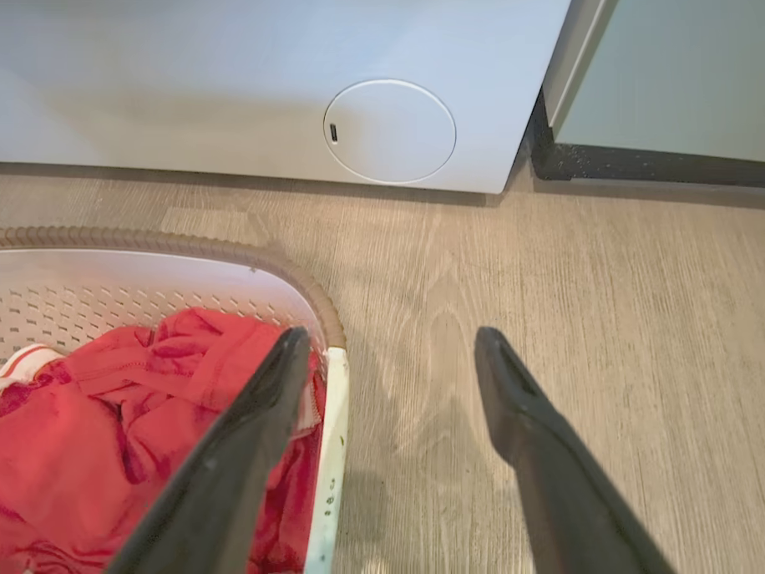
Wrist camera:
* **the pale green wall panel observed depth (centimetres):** 27.3
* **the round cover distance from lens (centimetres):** 33.9
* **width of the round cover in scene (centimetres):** 10.8
